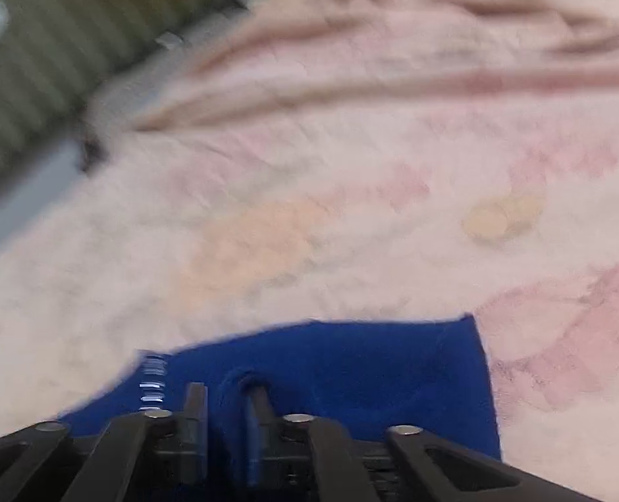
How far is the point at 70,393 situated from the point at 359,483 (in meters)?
0.264

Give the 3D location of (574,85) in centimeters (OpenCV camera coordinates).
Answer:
(14.9, -9.0, 23.0)

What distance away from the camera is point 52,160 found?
1244 millimetres

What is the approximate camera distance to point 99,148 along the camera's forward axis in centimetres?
88.9

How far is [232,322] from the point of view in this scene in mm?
250

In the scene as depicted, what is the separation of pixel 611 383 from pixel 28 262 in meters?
0.531

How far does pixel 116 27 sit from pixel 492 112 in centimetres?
122.5

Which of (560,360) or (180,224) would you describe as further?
(180,224)

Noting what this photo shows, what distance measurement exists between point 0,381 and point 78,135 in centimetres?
103.5

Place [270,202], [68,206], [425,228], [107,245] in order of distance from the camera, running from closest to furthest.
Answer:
[425,228] < [270,202] < [107,245] < [68,206]

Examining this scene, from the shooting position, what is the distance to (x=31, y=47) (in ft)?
3.513

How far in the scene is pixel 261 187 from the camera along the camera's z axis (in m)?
0.331

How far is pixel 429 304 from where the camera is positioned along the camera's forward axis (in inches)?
7.87

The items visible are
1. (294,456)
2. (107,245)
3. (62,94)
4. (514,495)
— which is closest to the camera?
(514,495)

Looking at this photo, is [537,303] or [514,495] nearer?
[514,495]

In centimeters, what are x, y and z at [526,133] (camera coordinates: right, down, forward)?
(11.5, -6.1, 23.4)

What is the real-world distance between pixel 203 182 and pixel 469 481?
0.342 meters

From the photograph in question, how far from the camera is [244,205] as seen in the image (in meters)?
0.325

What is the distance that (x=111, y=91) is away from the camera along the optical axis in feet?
3.625

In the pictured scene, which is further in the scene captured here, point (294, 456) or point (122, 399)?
point (122, 399)

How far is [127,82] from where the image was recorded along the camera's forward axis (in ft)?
3.542

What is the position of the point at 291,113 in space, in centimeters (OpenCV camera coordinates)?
(-1.2, -10.8, 37.6)
